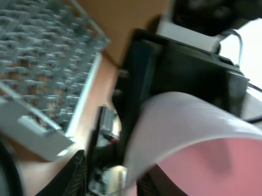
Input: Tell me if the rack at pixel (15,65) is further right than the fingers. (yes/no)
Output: no
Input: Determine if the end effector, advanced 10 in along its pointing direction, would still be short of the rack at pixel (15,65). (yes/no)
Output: yes
